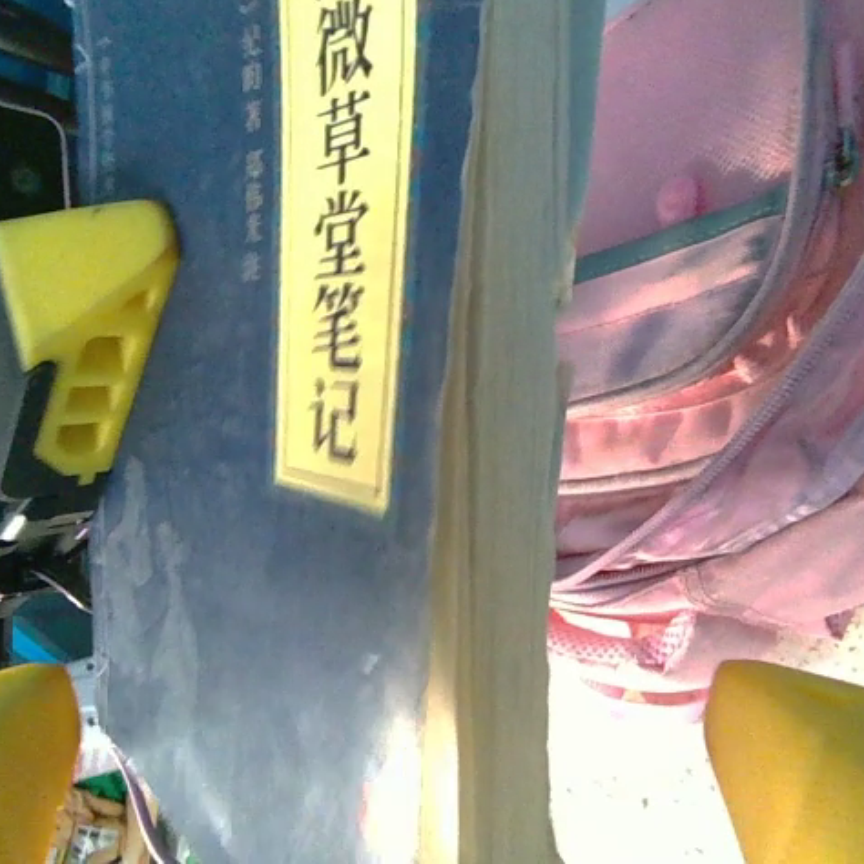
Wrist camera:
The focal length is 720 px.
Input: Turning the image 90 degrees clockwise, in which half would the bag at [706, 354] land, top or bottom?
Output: Bottom.
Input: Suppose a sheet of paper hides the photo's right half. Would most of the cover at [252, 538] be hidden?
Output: No.
